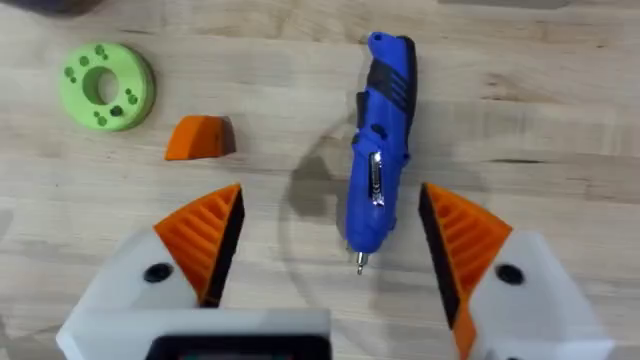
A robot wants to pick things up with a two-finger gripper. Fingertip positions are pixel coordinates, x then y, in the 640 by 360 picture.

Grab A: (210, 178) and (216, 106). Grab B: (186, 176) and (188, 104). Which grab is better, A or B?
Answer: B

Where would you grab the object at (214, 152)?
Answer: [[189, 112], [199, 167]]

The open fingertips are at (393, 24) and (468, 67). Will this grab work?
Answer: No

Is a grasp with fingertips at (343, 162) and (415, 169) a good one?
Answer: Yes

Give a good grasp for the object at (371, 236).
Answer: [[340, 142], [420, 148]]

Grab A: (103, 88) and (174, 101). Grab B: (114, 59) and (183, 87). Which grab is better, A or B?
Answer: A

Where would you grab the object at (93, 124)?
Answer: [[112, 146], [115, 85]]

